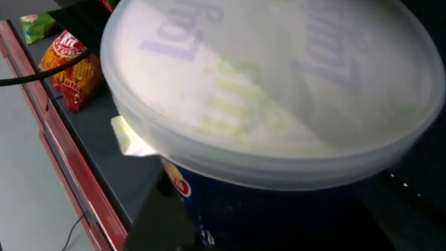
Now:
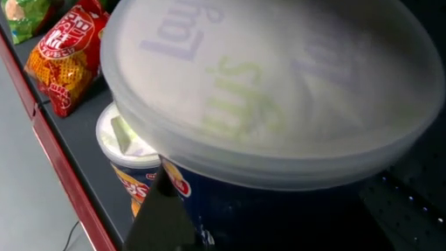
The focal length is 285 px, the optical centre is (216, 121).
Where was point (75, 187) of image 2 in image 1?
[87, 174]
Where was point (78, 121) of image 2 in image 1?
[90, 115]
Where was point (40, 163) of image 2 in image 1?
[42, 163]
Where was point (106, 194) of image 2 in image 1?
[117, 181]
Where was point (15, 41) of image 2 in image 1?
[28, 41]
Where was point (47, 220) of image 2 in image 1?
[48, 219]
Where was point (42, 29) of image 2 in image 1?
[54, 30]
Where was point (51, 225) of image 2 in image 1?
[52, 223]
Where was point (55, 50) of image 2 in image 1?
[69, 48]
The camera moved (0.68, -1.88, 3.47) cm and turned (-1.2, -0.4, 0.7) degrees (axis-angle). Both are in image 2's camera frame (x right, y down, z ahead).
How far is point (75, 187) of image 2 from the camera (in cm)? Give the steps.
In image 1: (87, 174)
Lens distortion: small
With the camera's turn undone = (87, 174) rotated by (1.2, 0.4, -0.7) degrees = (90, 169)
Parallax in y = 169 - 187 = -18 px
Pixels from centre = 169 - 121 = 48 px
Depth = (focal length * move down - pixels from centre * move ahead) / parallax = (285 * (-1.88) - 48 * 3.47) / (-18) = (-535.8 - 166.56) / (-18) = -702.36 / (-18) = 39.0 cm
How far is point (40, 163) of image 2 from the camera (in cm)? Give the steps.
In image 1: (42, 163)
Lens distortion: small
With the camera's turn undone = (42, 163) rotated by (1.2, 0.4, -0.7) degrees = (46, 159)
Parallax in x = 46 - 40 = 6 px, too small to triangulate
Depth ~ 144.5 cm
